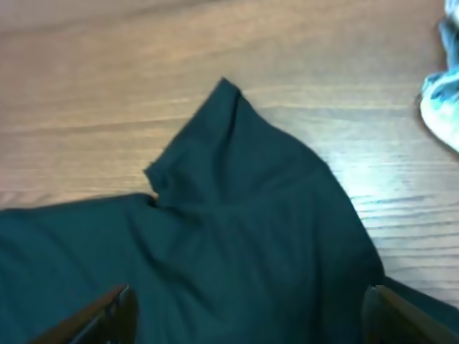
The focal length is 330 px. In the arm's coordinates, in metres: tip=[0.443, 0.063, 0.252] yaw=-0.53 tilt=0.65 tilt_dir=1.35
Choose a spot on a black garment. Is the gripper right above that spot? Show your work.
Black garment: at (243, 254)
Where the gripper would land: (306, 261)
Error right in the image ≈ -0.067 m
Error up in the image ≈ 0.005 m
Image right, in the arm's axes = (cos(yaw), sin(yaw)) = (cos(-0.53), sin(-0.53)) = (0.863, -0.506)
Image up, in the arm's axes = (-sin(yaw), cos(yaw)) = (0.506, 0.863)
Move = error right × image right + error up × image up = -0.067 × (0.863, -0.506) + 0.005 × (0.506, 0.863) = (-0.055, 0.038) m
Goal = tip + move = (0.443, 0.063) + (-0.055, 0.038) = (0.388, 0.101) m
Length of the move = √((-0.055)² + 0.038²) = 0.067 m
Lined up (within 0.02 m)? 0.067 ≥ 0.02, so no
